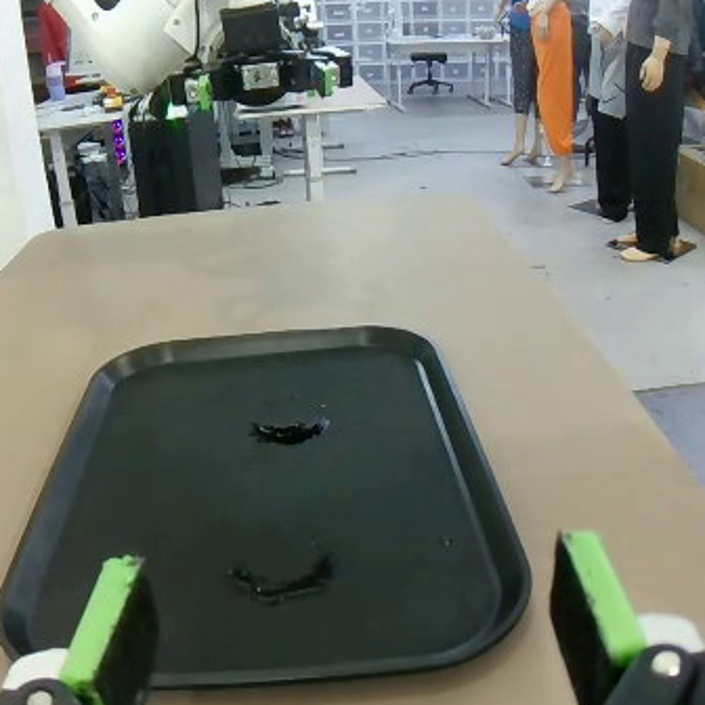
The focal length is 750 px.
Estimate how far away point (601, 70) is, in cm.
334.0
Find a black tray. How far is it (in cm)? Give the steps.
Pixel: (380, 510)
Endpoints: (26, 529), (497, 490)
Span in pixels = sqrt((497 - 26)^2 + (529 - 490)^2) = 473 px
Physical span ≈ 26.7 cm
Distance = focal length * physical span / span in pixels = 750 * 26.7 / 473 = 42.3 cm
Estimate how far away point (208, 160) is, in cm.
288.5
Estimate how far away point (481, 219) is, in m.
0.887
